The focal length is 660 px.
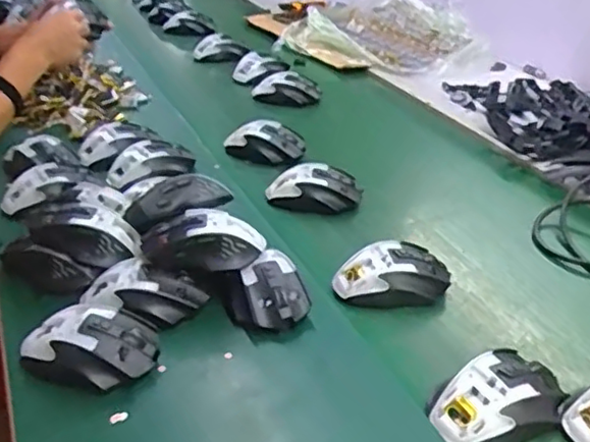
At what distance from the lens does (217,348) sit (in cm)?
58.6

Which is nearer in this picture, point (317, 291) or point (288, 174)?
point (317, 291)

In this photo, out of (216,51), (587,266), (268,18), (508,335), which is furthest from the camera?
(268,18)

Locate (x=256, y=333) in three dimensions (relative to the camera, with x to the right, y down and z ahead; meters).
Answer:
(-0.035, 0.102, 0.599)

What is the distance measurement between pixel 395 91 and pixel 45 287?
2.330 ft

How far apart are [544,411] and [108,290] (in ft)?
1.268

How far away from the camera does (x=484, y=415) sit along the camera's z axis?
503 mm

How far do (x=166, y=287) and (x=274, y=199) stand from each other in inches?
9.47

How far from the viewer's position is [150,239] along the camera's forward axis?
2.073ft

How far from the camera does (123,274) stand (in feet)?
2.024

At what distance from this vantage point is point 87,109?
1020 mm

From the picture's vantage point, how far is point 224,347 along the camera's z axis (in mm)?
587

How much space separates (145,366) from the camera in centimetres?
55.4

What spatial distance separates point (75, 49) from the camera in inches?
41.76

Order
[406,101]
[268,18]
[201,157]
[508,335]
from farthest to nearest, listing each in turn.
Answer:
[268,18]
[406,101]
[201,157]
[508,335]

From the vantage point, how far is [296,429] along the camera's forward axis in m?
0.514

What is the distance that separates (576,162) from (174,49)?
90.0 centimetres

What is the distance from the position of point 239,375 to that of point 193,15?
1033 mm

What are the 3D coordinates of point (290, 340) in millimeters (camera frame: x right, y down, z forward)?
(-4, 108, 595)

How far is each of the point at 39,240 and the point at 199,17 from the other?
0.898 meters

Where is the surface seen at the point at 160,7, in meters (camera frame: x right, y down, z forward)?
(-0.301, -0.477, 1.470)

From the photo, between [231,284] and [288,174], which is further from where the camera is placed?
[288,174]

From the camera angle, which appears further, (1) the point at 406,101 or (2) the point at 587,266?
(1) the point at 406,101
